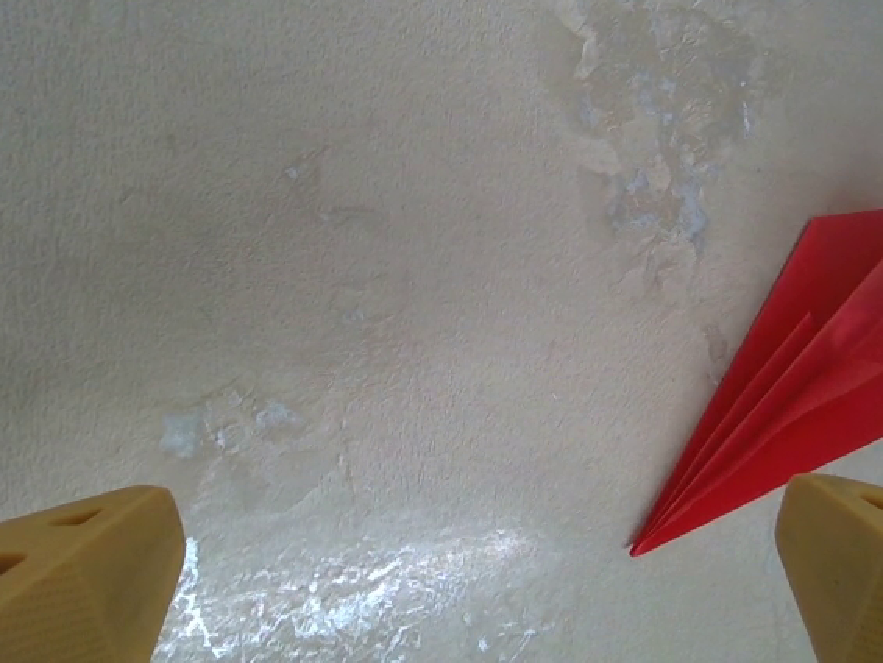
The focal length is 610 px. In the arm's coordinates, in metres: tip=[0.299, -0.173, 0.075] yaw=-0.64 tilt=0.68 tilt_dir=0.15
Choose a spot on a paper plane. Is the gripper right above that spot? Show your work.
Paper plane: at (832, 367)
Going straight down, the gripper lands at: (350, 429)
Offset right in the image ≈ 0.174 m
Offset up in the image ≈ 0.005 m
Image right, in the arm's axes = (cos(yaw), sin(yaw)) = (cos(-0.64), sin(-0.64)) = (0.802, -0.597)
Image up, in the arm's axes = (-sin(yaw), cos(yaw)) = (0.597, 0.802)
Move = offset right × image right + offset up × image up = 0.174 × (0.802, -0.597) + 0.005 × (0.597, 0.802) = (0.143, -0.100) m
Goal = tip + move = (0.299, -0.173) + (0.143, -0.100) = (0.442, -0.273) m
Length of the move = √(0.143² + (-0.100)²) = 0.174 m
Lined up (within 0.02 m)? 0.174 ≥ 0.02, so no
